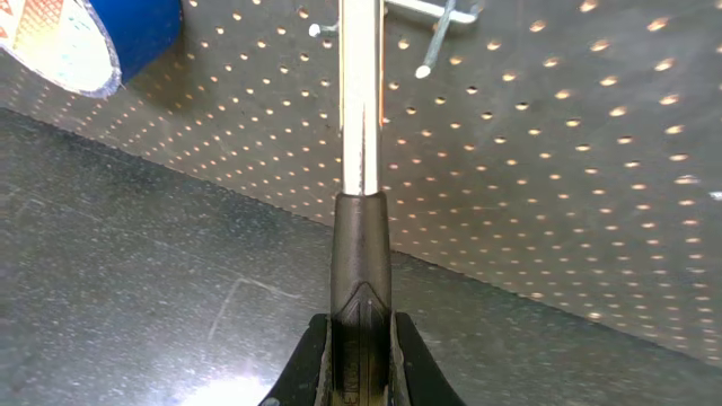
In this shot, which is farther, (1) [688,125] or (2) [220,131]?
(2) [220,131]

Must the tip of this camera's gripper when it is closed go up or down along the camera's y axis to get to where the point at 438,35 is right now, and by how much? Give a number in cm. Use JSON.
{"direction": "up", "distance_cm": 10.5}

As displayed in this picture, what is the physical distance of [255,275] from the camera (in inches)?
13.18

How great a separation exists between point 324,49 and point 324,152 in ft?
0.28

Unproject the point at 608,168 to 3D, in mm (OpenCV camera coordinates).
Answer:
(130, -20, 191)

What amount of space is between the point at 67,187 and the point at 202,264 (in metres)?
0.16

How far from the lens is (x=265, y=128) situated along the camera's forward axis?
26.6 cm

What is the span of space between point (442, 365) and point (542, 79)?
0.24 meters

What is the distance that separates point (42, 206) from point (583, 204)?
457 millimetres

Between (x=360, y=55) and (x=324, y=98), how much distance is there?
0.15m

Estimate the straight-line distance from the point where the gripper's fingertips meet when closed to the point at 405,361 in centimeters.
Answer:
2.8

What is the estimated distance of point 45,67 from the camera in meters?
0.20

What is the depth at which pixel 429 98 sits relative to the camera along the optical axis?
19.4 cm

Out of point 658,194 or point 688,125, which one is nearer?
point 688,125

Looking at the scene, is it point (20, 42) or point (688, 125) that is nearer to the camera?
point (688, 125)

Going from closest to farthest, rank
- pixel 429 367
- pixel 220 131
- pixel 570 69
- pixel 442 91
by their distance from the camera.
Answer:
1. pixel 429 367
2. pixel 570 69
3. pixel 442 91
4. pixel 220 131

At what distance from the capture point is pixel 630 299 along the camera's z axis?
0.28 metres

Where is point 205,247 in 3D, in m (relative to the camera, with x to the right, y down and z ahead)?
(-0.142, 0.038, 0.343)

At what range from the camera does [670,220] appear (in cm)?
20.5

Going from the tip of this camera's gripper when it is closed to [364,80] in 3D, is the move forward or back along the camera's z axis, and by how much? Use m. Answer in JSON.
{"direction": "back", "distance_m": 0.017}

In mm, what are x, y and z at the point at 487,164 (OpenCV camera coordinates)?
(76, -25, 218)

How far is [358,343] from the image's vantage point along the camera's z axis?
0.281 ft

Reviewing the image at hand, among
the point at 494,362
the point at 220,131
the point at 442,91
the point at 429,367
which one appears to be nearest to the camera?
the point at 429,367

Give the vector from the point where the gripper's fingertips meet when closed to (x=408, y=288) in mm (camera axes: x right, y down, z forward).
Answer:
(45, 44, 236)

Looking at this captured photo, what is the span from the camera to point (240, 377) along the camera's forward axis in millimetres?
303

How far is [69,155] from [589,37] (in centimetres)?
45.0

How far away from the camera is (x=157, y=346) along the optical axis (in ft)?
1.01
